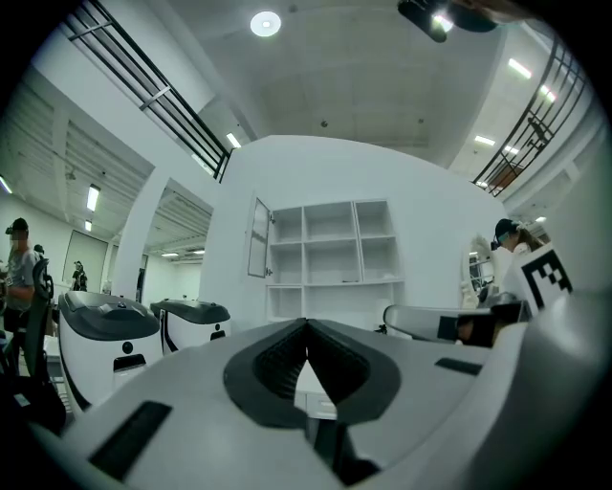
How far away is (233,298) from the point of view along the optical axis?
1382 millimetres

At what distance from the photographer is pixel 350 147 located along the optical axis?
162.5 centimetres

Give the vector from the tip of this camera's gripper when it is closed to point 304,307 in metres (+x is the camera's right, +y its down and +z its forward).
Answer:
(-0.010, 0.376, 0.857)

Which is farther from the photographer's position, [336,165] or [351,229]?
[336,165]

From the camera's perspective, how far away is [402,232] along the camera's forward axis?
1.17 meters

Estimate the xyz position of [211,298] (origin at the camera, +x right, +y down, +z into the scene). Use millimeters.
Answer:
(-1085, 603, 1464)

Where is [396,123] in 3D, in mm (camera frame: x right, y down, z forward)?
(3000, -4029, 3408)

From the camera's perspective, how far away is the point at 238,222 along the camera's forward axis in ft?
5.46

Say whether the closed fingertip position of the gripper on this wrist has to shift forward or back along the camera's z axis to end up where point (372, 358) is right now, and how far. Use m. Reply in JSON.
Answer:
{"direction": "back", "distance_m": 0.054}

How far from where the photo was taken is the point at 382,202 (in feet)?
3.47

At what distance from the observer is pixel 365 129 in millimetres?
3806

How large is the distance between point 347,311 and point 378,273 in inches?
15.62

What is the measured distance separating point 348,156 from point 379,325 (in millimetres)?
1831

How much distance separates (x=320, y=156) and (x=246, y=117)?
9.223ft

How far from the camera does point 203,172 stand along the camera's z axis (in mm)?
1680

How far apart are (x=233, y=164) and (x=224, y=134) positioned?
2953mm

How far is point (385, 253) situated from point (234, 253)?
1.53m

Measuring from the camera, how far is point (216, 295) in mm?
1453

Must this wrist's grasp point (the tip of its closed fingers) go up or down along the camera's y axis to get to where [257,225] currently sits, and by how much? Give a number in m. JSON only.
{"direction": "up", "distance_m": 0.204}

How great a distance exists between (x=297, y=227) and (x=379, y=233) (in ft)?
2.47

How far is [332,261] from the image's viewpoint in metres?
1.23

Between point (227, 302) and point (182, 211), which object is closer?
point (227, 302)

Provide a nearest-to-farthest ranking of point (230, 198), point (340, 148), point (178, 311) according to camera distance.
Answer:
point (178, 311), point (340, 148), point (230, 198)

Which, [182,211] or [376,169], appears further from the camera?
[182,211]

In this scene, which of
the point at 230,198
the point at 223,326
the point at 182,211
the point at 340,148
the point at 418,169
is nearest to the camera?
the point at 223,326

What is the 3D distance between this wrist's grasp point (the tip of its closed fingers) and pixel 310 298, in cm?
114.6

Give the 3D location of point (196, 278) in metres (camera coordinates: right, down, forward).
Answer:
(-4.079, 1.225, 4.632)
